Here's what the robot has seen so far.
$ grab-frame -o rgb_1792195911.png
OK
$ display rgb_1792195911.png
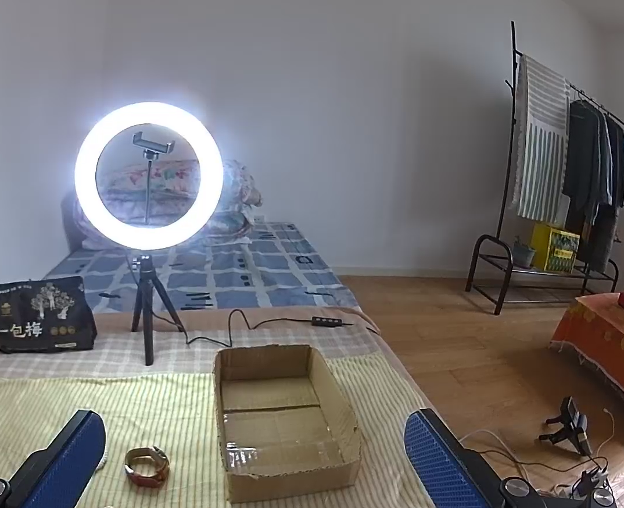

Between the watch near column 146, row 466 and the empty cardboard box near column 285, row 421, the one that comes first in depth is the watch.
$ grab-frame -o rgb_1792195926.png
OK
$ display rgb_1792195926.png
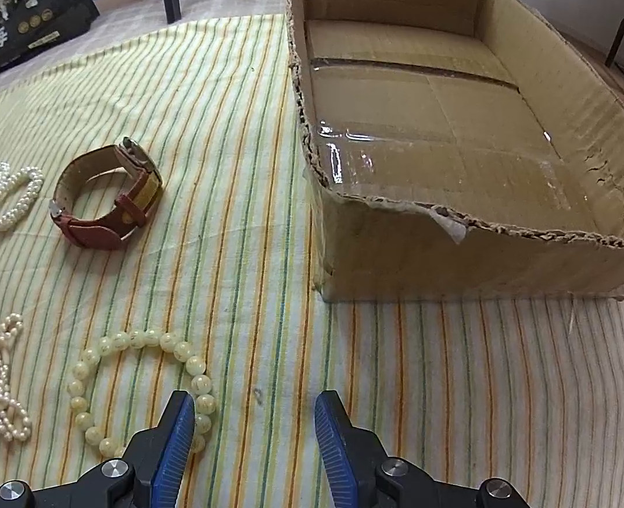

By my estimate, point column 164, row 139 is 0.19 metres from the camera.
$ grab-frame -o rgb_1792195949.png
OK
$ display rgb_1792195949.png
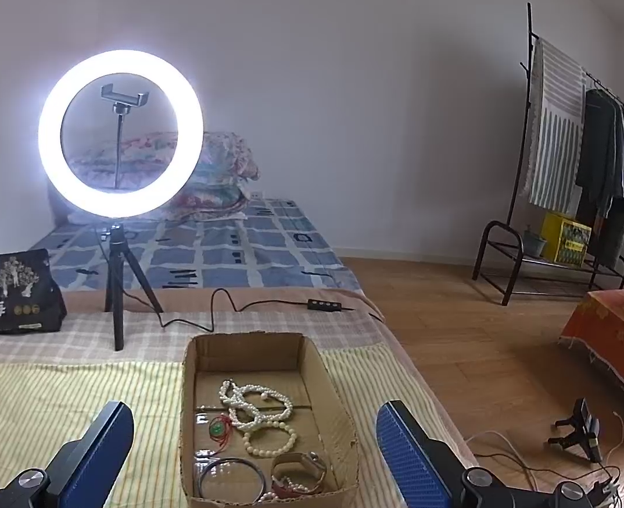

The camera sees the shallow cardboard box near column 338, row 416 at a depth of 0.38 metres.
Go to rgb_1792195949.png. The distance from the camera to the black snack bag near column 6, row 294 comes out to 0.46 metres.
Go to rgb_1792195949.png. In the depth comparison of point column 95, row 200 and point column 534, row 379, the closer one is point column 95, row 200.
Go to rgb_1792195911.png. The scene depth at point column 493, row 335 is 1.56 metres.
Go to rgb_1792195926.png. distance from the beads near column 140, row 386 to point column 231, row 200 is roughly 0.09 metres
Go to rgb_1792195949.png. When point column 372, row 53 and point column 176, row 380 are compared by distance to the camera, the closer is point column 176, row 380.
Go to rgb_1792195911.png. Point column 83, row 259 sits 1.14 metres from the camera.
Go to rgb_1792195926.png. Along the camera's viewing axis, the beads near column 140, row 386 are 0.12 metres out.
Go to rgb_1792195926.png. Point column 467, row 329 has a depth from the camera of 0.13 metres.
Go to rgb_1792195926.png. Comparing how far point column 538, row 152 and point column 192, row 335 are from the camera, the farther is point column 538, row 152.
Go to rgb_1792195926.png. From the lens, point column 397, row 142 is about 0.17 metres away.
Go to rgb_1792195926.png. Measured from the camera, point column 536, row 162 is 0.17 metres away.
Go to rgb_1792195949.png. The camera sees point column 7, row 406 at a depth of 0.32 metres.
